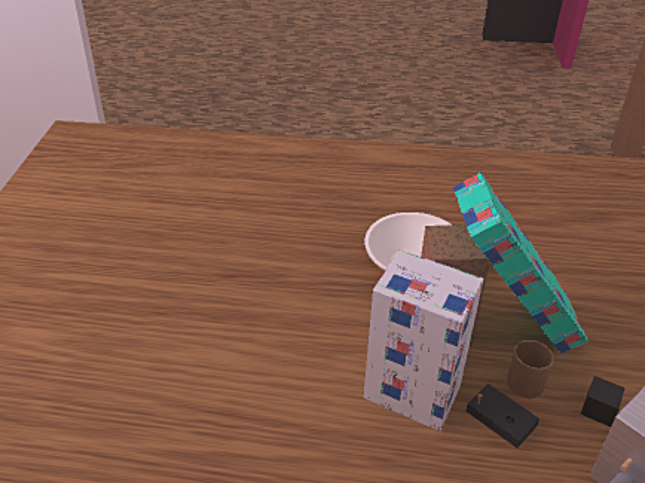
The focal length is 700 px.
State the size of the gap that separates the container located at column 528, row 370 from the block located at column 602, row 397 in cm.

Roughly 4.1 centimeters

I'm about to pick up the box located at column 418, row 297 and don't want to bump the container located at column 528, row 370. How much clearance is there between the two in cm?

Roughly 5.1 centimeters

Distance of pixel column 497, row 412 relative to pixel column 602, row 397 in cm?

Roughly 10.7 centimeters

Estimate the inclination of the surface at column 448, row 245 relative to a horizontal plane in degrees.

Roughly 0 deg

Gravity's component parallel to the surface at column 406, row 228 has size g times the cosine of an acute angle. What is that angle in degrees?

Roughly 46 deg

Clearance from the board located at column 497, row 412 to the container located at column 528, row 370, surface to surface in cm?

Roughly 1.9 centimeters

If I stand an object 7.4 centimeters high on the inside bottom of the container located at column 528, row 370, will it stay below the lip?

No

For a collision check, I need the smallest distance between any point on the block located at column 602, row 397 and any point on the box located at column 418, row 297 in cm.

Roughly 12.3 centimeters

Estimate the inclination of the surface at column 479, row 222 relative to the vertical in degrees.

Roughly 54 deg

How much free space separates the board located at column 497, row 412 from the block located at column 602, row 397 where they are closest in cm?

Roughly 5.1 centimeters

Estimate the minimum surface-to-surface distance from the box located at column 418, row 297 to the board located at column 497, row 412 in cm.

Roughly 1.5 centimeters

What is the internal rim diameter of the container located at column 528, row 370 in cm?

Roughly 3.7 centimeters

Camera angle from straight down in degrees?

Roughly 49 deg

